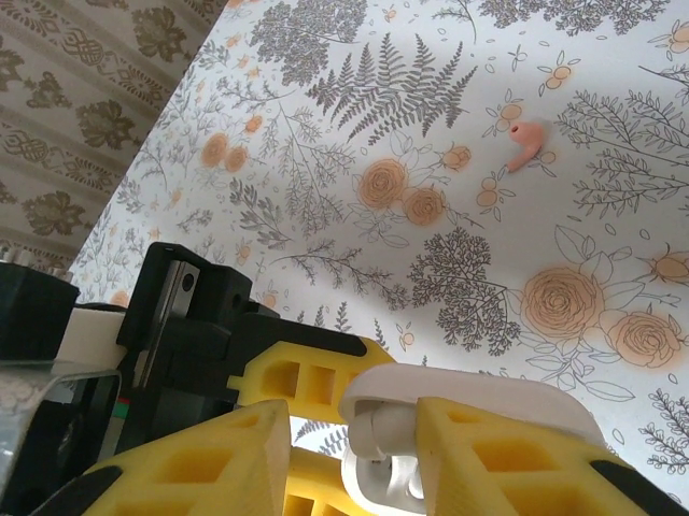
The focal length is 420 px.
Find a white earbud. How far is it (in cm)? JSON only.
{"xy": [371, 435], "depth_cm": 9.3}
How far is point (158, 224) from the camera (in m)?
0.459
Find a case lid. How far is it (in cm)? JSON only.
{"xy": [474, 389], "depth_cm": 9.0}
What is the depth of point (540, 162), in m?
0.256
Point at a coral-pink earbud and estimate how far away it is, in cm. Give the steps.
Pixel: (525, 143)
Edge pixels: (525, 164), (527, 122)
Apparent size = sqrt((527 - 525)**2 + (164 - 122)**2) = 42 px
Real size ~ 2.5 cm
Depth = focal length * real size / apparent size = 420 * 2.5 / 42 = 25.0 cm
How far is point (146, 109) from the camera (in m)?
0.588
